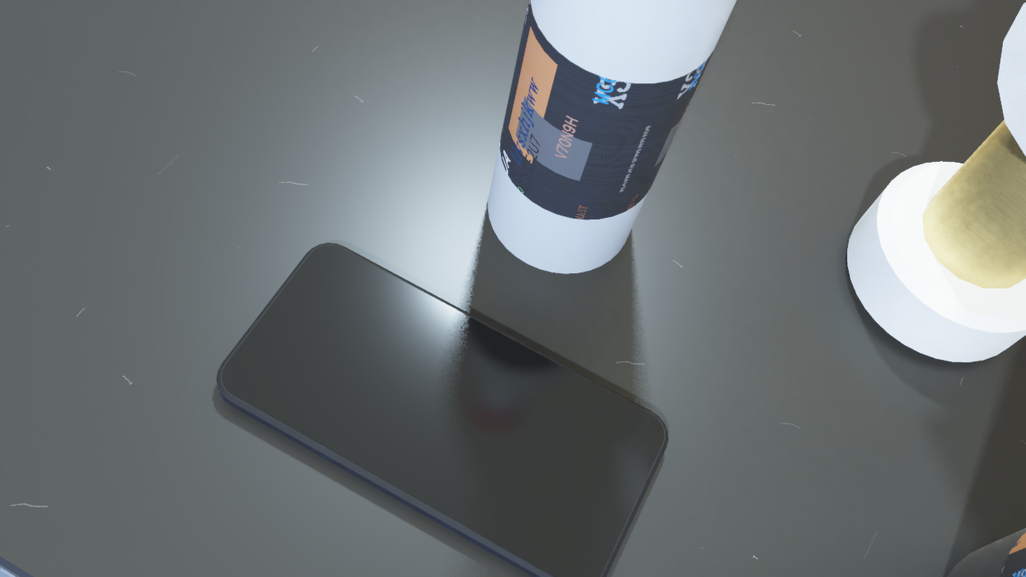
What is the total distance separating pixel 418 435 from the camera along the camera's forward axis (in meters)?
0.34

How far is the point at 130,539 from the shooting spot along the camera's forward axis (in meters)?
0.32

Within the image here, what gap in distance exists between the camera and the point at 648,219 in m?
0.41

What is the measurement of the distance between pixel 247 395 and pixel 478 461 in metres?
0.08

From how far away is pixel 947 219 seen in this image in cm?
36.3

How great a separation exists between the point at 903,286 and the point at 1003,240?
39 mm

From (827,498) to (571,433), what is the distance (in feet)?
0.32

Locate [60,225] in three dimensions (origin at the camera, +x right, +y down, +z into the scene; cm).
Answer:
(-17.1, -2.4, 36.8)

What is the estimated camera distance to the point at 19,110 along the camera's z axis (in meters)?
0.39

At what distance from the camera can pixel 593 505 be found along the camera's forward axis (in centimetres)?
33.6

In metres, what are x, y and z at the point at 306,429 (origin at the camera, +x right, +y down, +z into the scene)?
(-0.071, 0.048, 0.335)

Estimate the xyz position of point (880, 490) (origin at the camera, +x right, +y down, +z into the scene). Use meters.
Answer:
(0.136, 0.075, 0.362)

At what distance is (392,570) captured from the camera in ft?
1.06

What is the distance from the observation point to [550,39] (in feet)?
0.95

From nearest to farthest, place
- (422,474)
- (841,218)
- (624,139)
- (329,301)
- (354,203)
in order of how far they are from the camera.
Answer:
(624,139)
(422,474)
(329,301)
(354,203)
(841,218)

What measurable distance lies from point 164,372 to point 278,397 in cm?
4.4

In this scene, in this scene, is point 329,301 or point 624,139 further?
point 329,301

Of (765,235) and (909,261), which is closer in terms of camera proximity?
(909,261)

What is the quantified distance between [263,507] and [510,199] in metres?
0.14

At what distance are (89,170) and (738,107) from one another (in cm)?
27.7

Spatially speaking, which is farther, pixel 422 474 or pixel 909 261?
pixel 909 261

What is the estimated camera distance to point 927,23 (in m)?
0.49

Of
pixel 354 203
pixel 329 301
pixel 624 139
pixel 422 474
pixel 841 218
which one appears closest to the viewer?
pixel 624 139
